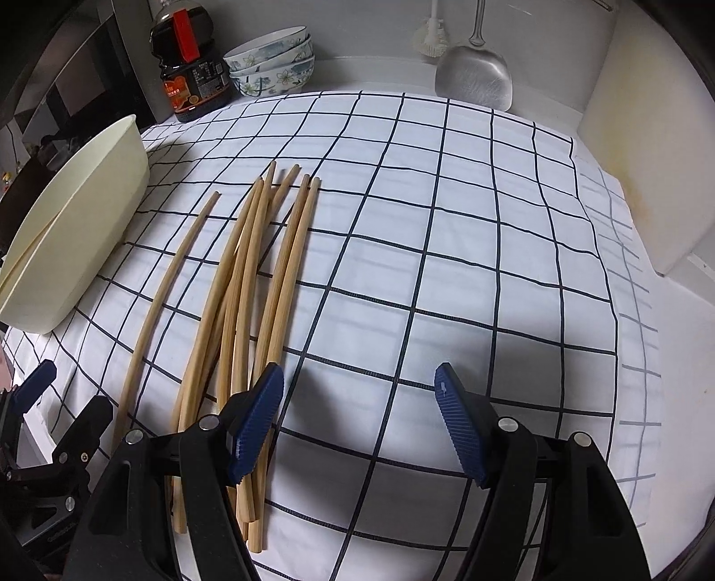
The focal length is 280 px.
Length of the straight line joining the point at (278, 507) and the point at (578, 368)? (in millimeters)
Looks like 175mm.
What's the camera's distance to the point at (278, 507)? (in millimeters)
Approximately 99mm.
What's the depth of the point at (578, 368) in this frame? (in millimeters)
The depth is 118mm.
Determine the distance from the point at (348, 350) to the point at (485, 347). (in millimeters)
Around 71mm.
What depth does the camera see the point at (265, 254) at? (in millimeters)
About 161mm.
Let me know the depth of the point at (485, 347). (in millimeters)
Estimated at 131mm.
